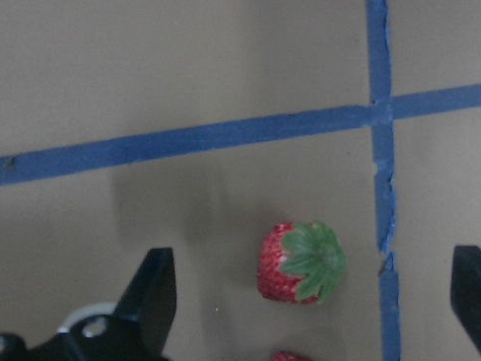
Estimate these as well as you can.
Right now, the strawberry @ (303, 258) is 0.4cm from the gripper tips.
